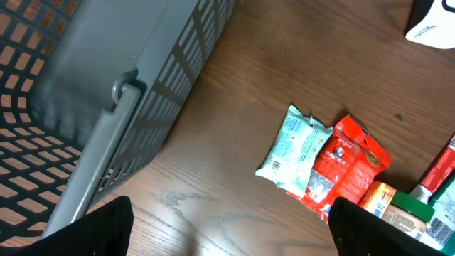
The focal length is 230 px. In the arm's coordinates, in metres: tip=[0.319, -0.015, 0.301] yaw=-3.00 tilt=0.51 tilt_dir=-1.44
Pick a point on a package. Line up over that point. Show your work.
Package: pixel (303, 134)
Where the gripper would land: (226, 157)
Gap right in the picture ~ 0.126 m
Gap up in the picture ~ 0.042 m
Picture right, in the arm's axes = (cos(yaw), sin(yaw)) = (cos(-3.00), sin(-3.00)) = (-0.990, -0.141)
Picture up, in the arm's axes = (-sin(yaw), cos(yaw)) = (0.141, -0.990)
Move = gap right * picture right + gap up * picture up = 0.126 * (-0.990, -0.141) + 0.042 * (0.141, -0.990) = (-0.119, -0.059) m
New position = tip + move = (0.319, -0.015) + (-0.119, -0.059) = (0.200, -0.074) m
Distance to move = sqrt((-0.119)**2 + (-0.059)**2) = 0.133 m
Lined up before the move (within 0.02 m)? 0.133 >= 0.02, so no
